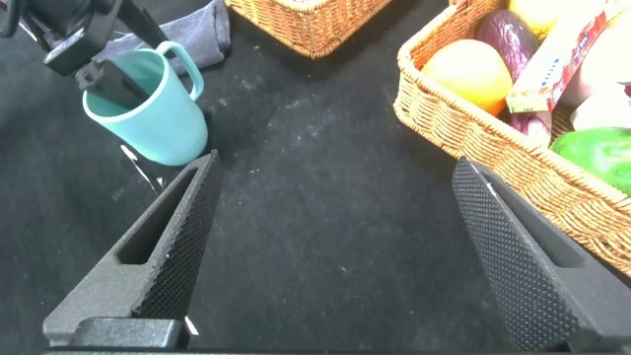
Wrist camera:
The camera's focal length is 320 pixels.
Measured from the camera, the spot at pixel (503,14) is 29.7 cm away.
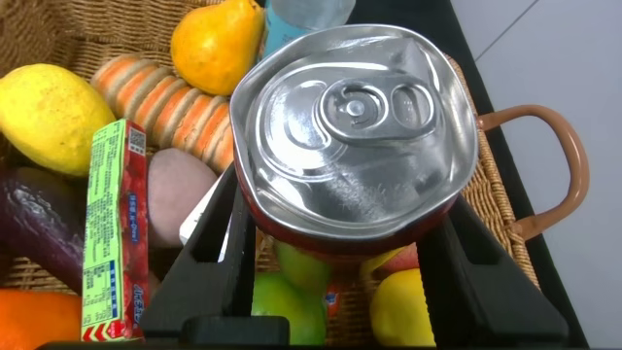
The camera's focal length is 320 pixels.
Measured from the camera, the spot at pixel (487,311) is 7.7 cm away.
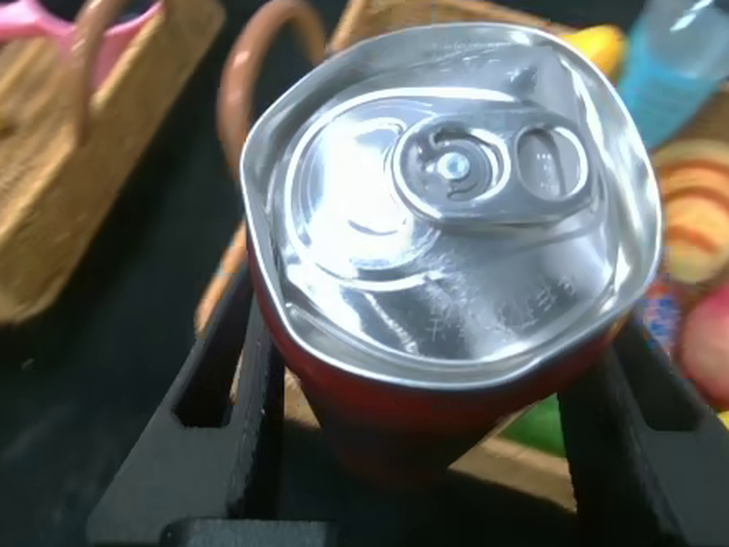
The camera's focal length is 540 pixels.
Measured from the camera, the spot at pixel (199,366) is 10.3 cm away.
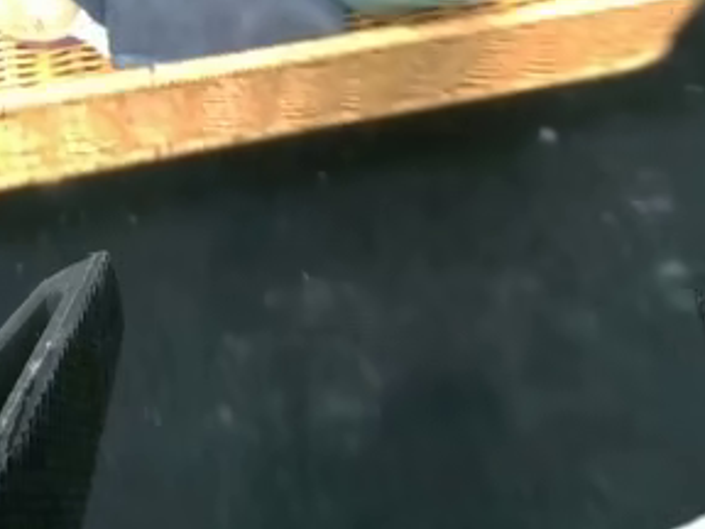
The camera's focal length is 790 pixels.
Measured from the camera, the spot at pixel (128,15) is 34.1 cm away.
